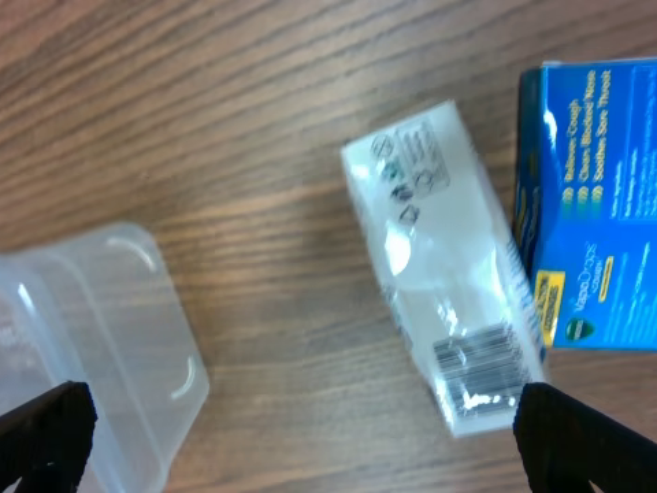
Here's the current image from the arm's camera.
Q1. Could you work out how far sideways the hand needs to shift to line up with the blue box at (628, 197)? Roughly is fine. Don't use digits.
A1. Right by one hundred twenty millimetres.

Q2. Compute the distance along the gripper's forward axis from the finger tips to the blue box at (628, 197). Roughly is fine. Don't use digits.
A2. Eighty-two millimetres.

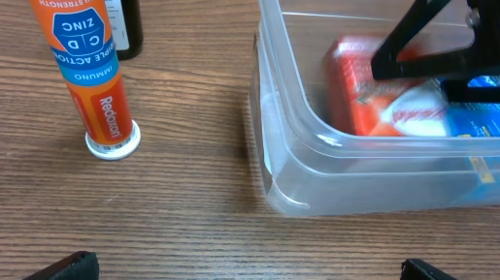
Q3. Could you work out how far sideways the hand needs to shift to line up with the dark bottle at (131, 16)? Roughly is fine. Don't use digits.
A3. Left by eighty-two millimetres.

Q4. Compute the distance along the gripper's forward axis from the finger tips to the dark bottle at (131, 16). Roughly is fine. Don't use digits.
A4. One hundred seventy-three millimetres.

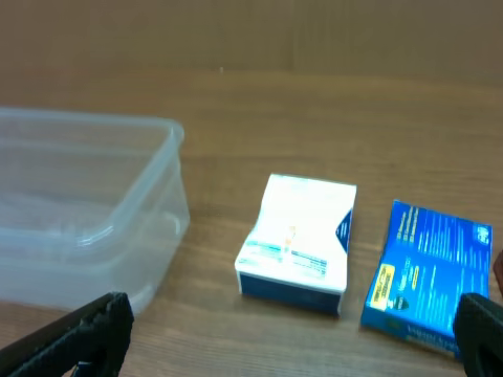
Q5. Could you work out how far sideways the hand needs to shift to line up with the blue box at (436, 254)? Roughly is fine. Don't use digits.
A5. Right by one hundred eleven millimetres.

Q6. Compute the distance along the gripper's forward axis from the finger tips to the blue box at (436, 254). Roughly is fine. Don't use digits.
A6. One hundred forty millimetres.

